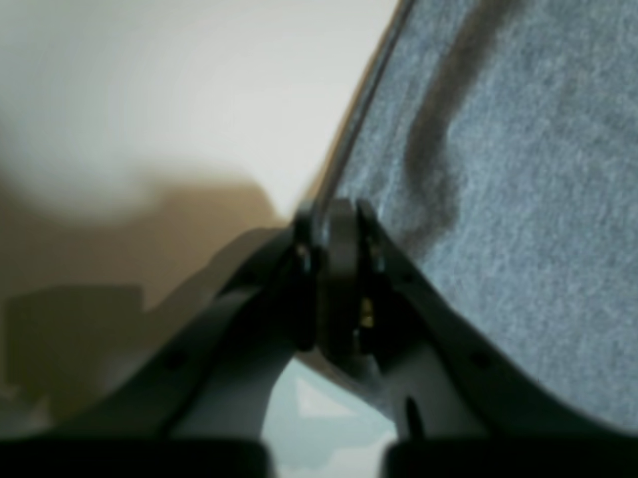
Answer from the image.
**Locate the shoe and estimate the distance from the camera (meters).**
shoe not visible

**Does this frame include the grey fabric? Write 1 for yes and 0 for no.**
1

